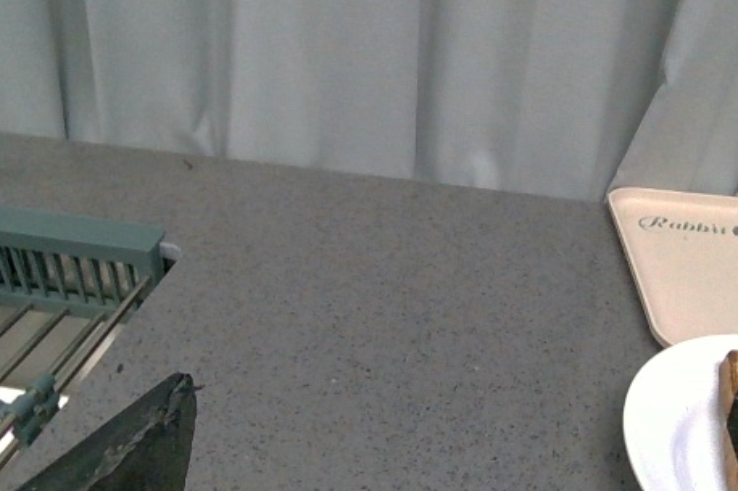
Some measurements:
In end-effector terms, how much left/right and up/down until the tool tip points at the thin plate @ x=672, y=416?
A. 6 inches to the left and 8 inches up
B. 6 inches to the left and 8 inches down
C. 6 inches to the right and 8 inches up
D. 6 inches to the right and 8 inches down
D
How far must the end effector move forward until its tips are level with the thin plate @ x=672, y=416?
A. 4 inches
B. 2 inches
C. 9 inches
C
